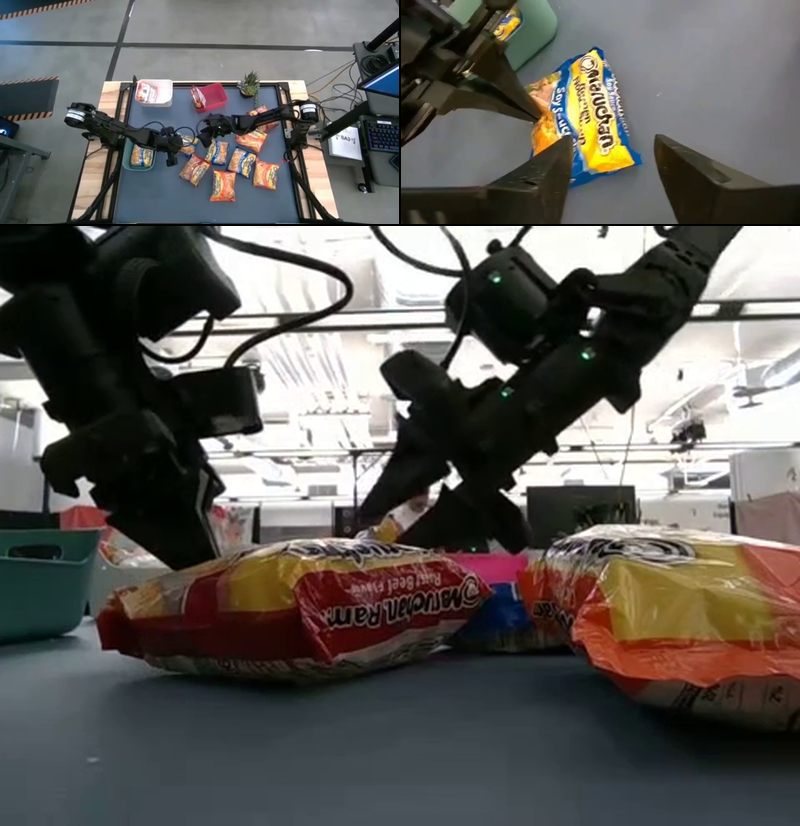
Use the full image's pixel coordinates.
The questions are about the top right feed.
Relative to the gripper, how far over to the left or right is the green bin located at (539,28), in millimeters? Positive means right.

-89

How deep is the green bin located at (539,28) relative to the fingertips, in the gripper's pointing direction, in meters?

0.192

